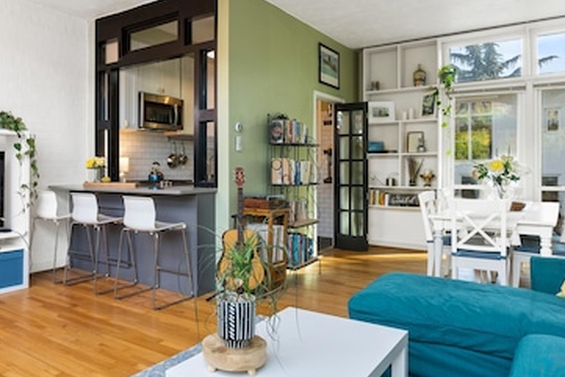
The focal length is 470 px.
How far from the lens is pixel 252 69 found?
15.4ft

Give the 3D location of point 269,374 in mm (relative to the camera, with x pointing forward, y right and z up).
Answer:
(1713, -56, -642)

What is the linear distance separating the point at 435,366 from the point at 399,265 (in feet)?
11.3

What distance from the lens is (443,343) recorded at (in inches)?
97.3

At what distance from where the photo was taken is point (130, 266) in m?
4.65

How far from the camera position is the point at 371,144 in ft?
23.9

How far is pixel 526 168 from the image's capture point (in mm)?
6280

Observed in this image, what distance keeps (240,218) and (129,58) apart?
2.19m

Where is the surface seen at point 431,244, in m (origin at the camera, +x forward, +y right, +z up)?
(4.57, 1.29, -0.49)

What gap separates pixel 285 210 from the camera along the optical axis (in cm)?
458

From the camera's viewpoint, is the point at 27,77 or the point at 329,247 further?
the point at 329,247

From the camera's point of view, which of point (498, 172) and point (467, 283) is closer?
point (467, 283)

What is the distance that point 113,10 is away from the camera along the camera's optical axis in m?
4.86

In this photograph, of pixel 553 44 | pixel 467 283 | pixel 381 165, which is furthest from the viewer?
pixel 381 165

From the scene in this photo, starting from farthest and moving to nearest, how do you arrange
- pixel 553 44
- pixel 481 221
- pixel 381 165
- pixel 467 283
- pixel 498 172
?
pixel 381 165 → pixel 553 44 → pixel 498 172 → pixel 481 221 → pixel 467 283

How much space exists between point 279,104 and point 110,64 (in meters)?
1.96

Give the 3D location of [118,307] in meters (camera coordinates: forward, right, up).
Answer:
(3.81, -1.36, -0.98)

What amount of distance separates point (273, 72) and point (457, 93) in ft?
9.34

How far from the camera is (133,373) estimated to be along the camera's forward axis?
2642mm

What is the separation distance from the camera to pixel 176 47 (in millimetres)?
4564

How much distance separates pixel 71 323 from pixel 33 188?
1698mm

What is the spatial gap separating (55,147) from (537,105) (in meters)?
5.71

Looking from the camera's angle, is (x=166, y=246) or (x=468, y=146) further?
(x=468, y=146)
